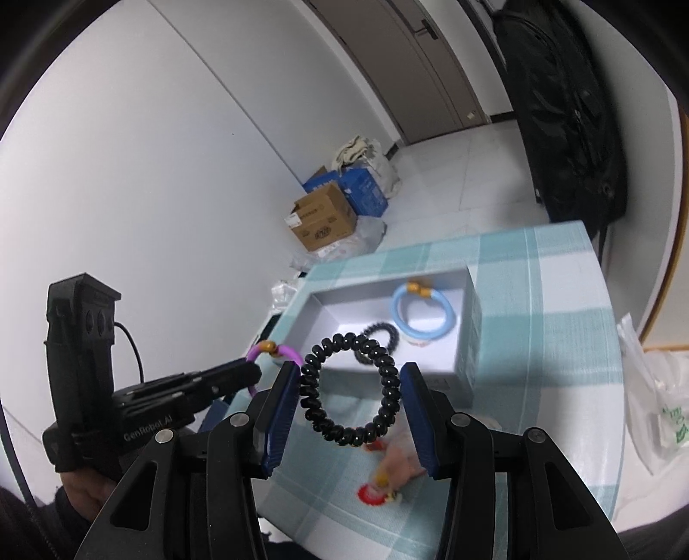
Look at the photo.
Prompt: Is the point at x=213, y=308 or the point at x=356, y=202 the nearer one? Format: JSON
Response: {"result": "point at x=213, y=308"}

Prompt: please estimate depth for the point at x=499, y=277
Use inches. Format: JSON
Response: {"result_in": 9.8}

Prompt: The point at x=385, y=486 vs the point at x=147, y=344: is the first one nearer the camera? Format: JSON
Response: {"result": true}

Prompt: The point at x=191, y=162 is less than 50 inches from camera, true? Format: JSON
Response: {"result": true}

